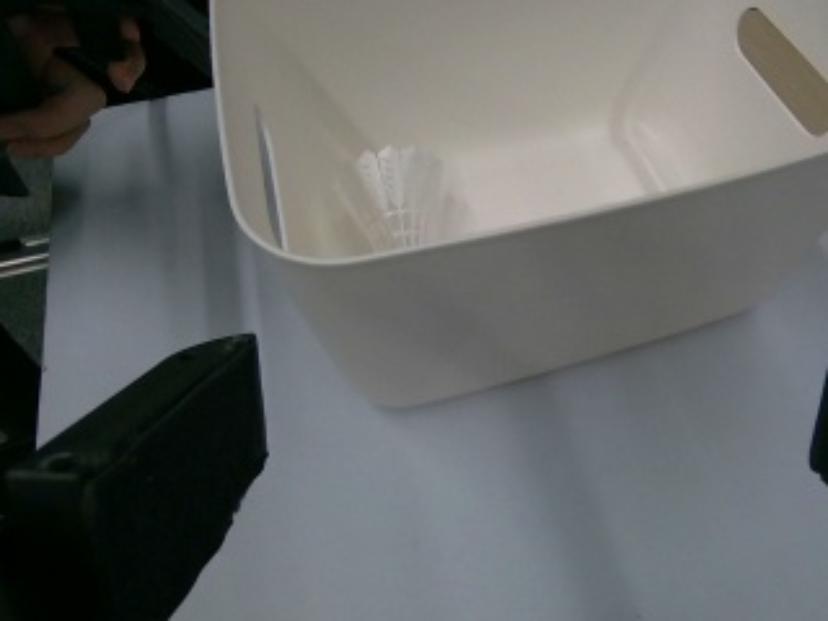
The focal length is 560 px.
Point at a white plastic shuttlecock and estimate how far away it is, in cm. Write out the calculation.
Pixel: (394, 197)
Edge pixels: (347, 205), (447, 190)
Apparent size = sqrt((447 - 347)^2 + (205 - 190)^2) = 101 px
True size ≈ 6.3 cm
Distance = focal length * true size / apparent size = 560 * 6.3 / 101 = 34.9 cm
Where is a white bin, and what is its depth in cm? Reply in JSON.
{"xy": [658, 135], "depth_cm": 37.7}
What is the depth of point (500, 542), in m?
0.264
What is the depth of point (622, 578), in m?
0.257
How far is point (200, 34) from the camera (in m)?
0.244
